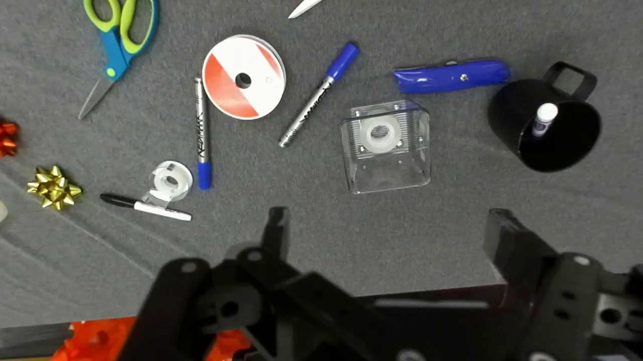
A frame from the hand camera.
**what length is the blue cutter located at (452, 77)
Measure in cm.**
Best guess, 13.4 cm.

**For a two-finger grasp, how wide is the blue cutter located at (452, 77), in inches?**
Probably around 1.4 in.

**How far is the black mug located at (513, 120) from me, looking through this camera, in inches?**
That's 16.6 in.

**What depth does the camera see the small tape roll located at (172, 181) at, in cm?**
57.1 cm or so.

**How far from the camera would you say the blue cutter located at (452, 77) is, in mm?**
About 462 mm from the camera.

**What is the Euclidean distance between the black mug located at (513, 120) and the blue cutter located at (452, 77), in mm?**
It comes to 91 mm.

